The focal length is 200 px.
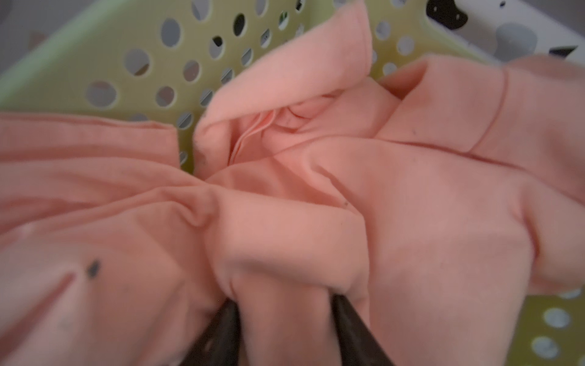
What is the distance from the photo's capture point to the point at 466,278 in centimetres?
8.1

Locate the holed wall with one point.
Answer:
[126, 63]

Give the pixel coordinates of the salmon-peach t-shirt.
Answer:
[316, 222]

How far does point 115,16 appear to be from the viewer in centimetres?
6.2

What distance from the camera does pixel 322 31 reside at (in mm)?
86

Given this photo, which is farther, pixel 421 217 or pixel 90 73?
pixel 421 217

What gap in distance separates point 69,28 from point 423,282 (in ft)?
0.46

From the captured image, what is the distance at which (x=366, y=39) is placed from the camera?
8.5cm

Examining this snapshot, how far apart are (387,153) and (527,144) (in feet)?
0.16

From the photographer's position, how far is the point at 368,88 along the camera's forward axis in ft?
0.34

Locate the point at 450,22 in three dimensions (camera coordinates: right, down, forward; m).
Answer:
(0.134, -0.131, 0.170)

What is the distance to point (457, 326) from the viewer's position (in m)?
0.08

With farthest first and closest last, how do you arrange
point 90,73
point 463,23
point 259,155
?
point 463,23, point 259,155, point 90,73

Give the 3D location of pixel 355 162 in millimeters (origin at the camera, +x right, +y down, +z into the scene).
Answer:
(30, -12, 93)

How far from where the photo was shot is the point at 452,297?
0.261 ft

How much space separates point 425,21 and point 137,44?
0.409ft

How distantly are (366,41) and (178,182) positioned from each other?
9.4 cm

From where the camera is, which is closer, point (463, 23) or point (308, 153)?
point (308, 153)

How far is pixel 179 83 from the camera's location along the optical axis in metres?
0.09
